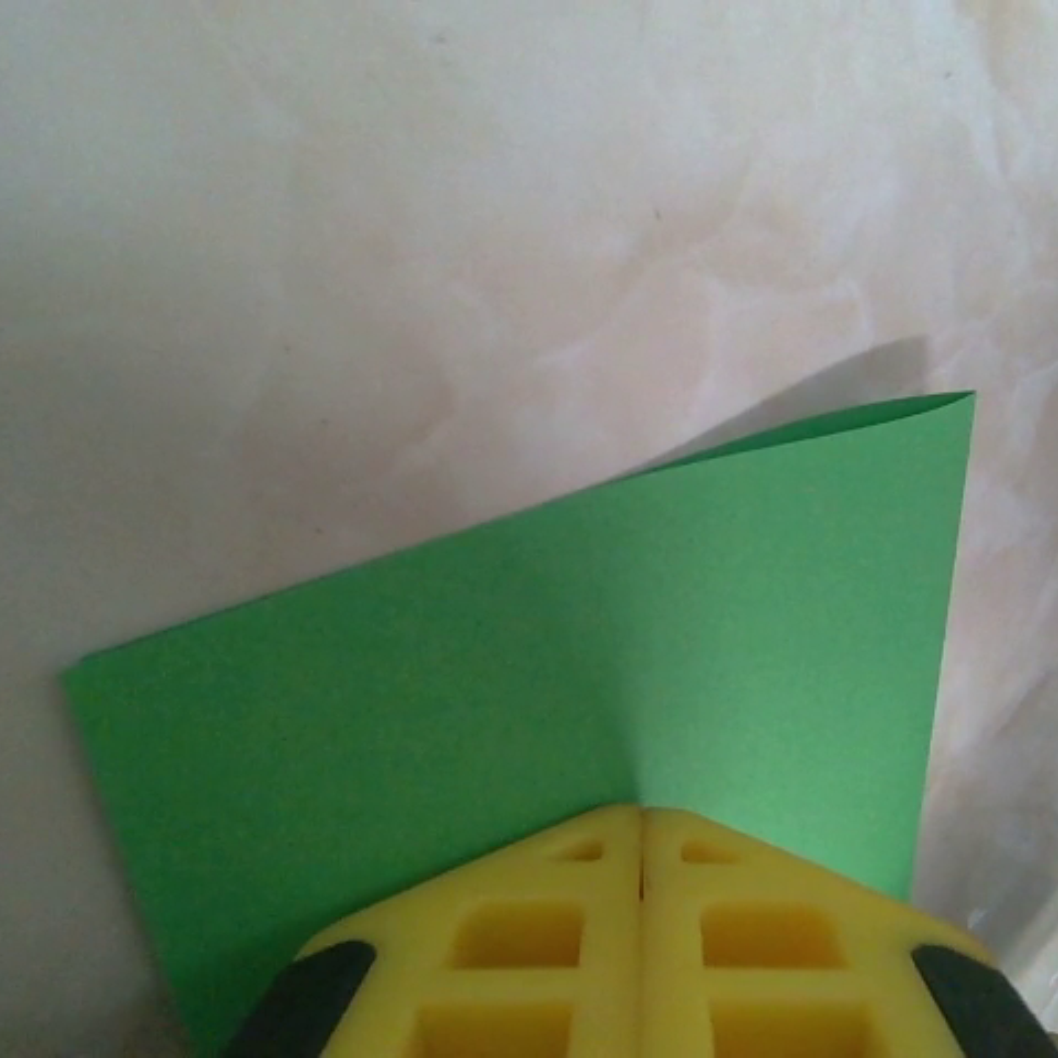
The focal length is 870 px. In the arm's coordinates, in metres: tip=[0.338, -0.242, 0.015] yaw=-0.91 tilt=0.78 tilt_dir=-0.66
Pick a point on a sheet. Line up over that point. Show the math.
Sheet: pixel (607, 640)
Spot straight below the gripper: (631, 846)
Gap right in the image ≈ -0.005 m
Gap up in the image ≈ 0.026 m
Image right, in the arm's axes = (cos(yaw), sin(yaw)) = (cos(-0.91), sin(-0.91)) = (0.614, -0.790)
Image up, in the arm's axes = (-sin(yaw), cos(yaw)) = (0.790, 0.614)
Move = gap right × image right + gap up × image up = -0.005 × (0.614, -0.790) + 0.026 × (0.790, 0.614) = (0.017, 0.020) m
Target = tip + move = (0.338, -0.242) + (0.017, 0.020) = (0.355, -0.222) m
Length of the move = √(0.017² + 0.020²) = 0.026 m
Already lined up (within 0.02 m)? 0.026 ≥ 0.02, so no
